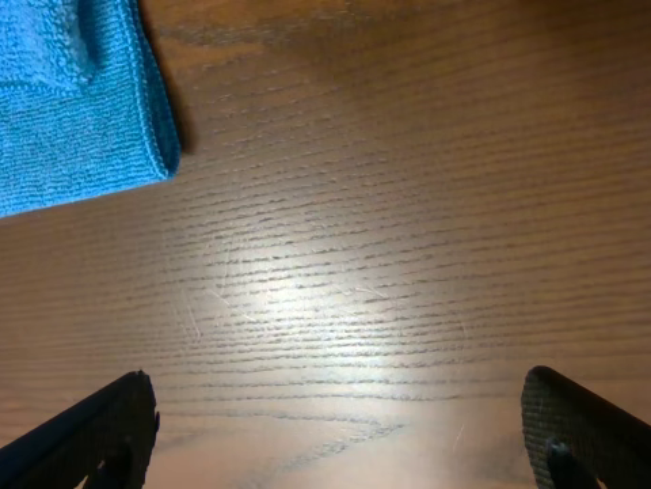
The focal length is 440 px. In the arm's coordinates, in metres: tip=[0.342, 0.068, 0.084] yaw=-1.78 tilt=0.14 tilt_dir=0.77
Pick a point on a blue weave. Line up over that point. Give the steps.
Blue weave: at (37, 128)
Spot straight below the gripper: (358, 247)
Offset right in the picture: about -0.125 m
Offset up in the picture: about 0.049 m
Picture right, in the arm's axes = (cos(yaw), sin(yaw)) = (cos(-1.78), sin(-1.78)) = (-0.208, -0.978)
Picture up, in the arm's axes = (-sin(yaw), cos(yaw)) = (0.978, -0.208)
Move = offset right * picture right + offset up * picture up = -0.125 * (-0.208, -0.978) + 0.049 * (0.978, -0.208) = (0.074, 0.112) m
New position = tip + move = (0.342, 0.068) + (0.074, 0.112) = (0.416, 0.180) m
Distance to move = sqrt(0.074^2 + 0.112^2) = 0.134 m
Already lined up (within 0.02 m)? 0.134 >= 0.02, so no
